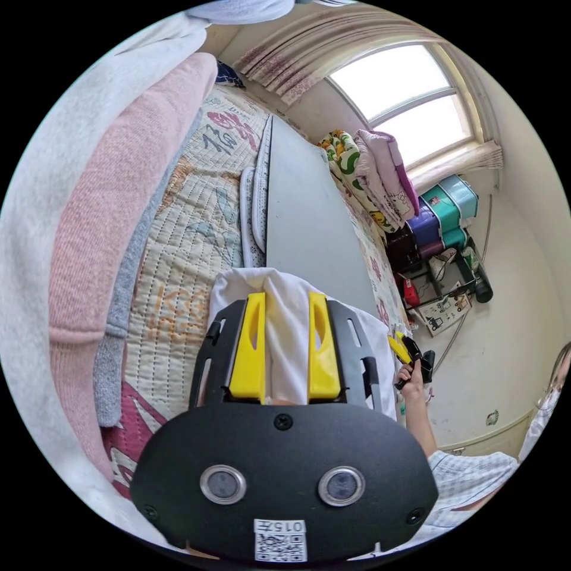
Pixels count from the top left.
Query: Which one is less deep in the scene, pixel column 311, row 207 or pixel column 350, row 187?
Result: pixel column 311, row 207
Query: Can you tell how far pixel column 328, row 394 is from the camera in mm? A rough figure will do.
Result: 60
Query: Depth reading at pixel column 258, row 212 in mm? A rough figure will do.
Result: 251
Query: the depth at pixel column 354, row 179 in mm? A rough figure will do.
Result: 940
